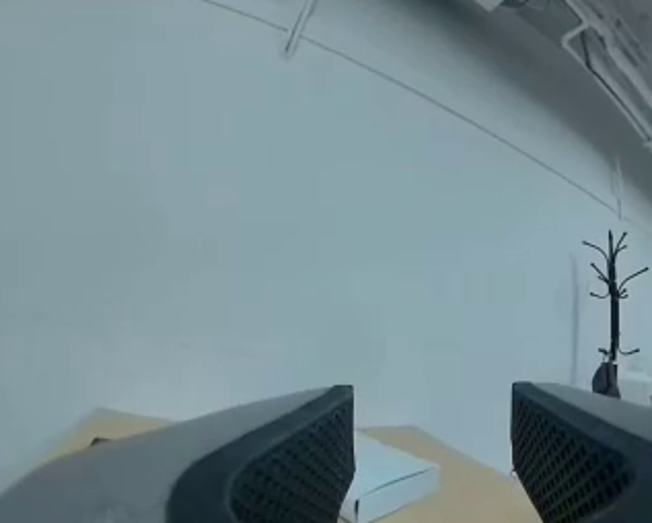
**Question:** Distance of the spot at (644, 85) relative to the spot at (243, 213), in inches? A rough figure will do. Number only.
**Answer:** 92

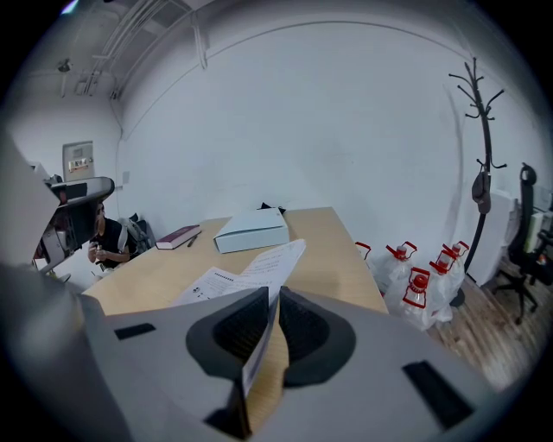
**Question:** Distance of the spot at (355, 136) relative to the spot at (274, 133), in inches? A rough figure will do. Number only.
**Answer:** 18

